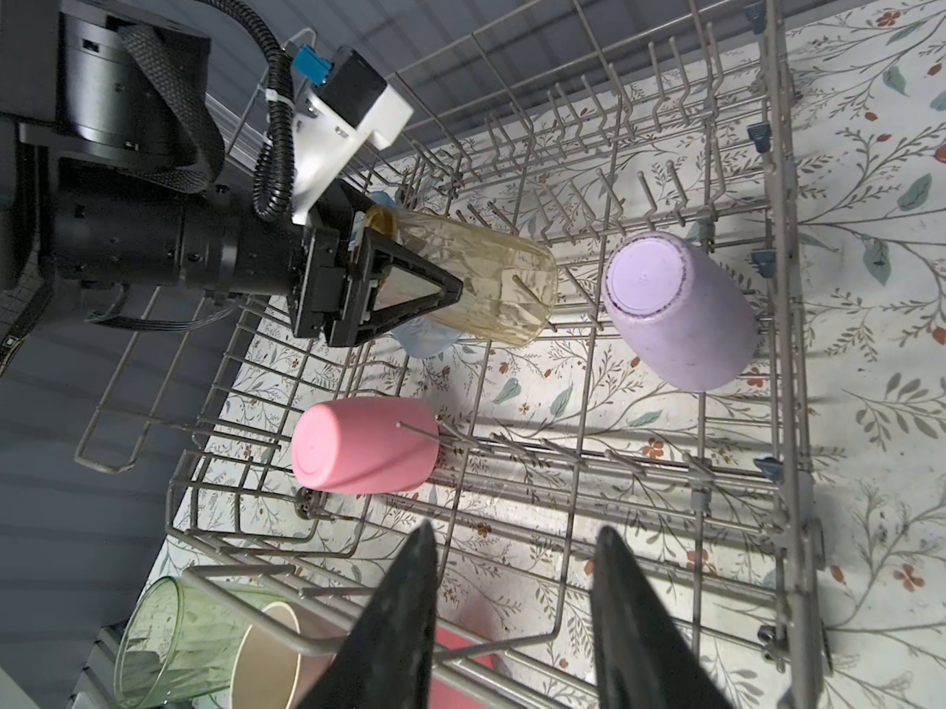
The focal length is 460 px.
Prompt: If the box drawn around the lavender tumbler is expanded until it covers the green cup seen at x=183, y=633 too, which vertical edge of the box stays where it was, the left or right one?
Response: Right.

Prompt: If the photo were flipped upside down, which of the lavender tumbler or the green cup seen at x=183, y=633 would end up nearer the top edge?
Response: The green cup.

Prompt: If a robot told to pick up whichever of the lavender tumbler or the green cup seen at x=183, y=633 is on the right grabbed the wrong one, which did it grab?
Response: The green cup.

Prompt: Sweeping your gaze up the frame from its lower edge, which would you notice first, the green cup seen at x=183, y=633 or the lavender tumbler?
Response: The green cup.

